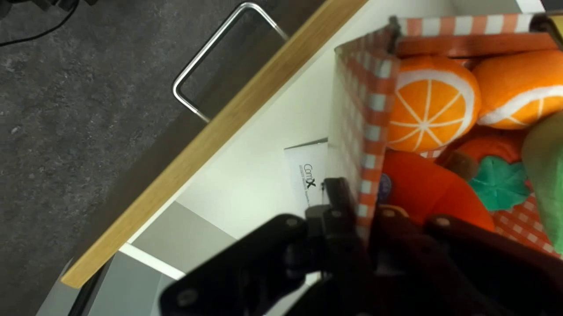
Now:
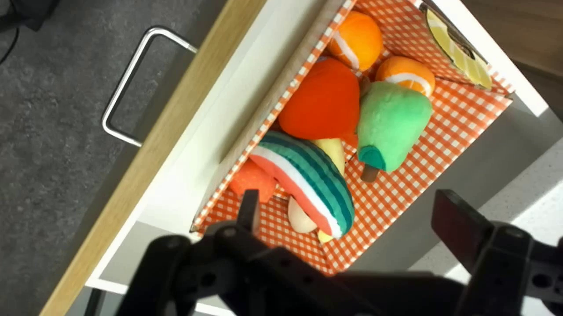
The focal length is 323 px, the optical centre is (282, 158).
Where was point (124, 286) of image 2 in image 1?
[155, 259]
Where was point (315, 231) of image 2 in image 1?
hidden
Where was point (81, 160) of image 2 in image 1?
[102, 138]
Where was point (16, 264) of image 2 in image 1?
[14, 231]
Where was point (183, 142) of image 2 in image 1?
[259, 115]
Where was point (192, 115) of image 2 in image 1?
[280, 86]
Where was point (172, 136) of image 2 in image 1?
[255, 104]
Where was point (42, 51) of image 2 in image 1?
[90, 26]
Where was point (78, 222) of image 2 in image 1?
[84, 199]
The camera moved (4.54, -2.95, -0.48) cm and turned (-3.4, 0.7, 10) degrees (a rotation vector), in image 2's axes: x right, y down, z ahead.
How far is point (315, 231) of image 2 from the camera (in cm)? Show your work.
Same point in image 1: hidden, so can't triangulate
Depth ≈ 38.3 cm
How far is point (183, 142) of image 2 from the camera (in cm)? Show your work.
Same point in image 1: (259, 115)
Lens distortion: small
Without the rotation = (259, 115) rotated by (3.4, -0.7, -10) degrees = (246, 100)
Parallax in x = 246 - 183 = 63 px
Pixels from centre = 246 - 282 = -36 px
Depth = (focal length · move right - pixels from centre · move ahead) / parallax = (323 · 4.54 - (-36) · (-0.48)) / 63 = (1466.42 - 17.28) / 63 = 1449.14 / 63 = 23.0 cm
